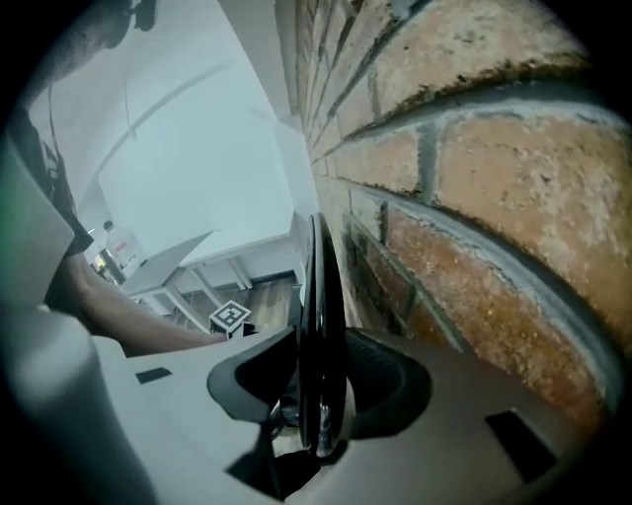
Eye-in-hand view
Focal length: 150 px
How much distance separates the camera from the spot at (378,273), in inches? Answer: That's 7.1 inches.
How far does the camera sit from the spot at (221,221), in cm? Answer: The depth is 115.5 centimeters.
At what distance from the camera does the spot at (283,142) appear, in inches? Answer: It's about 34.4 inches away.
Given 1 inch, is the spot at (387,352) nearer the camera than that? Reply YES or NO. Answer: NO.
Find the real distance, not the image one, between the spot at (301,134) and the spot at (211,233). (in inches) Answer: ~42.4 inches
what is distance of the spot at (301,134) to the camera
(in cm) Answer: I'd say 84.9 centimeters.
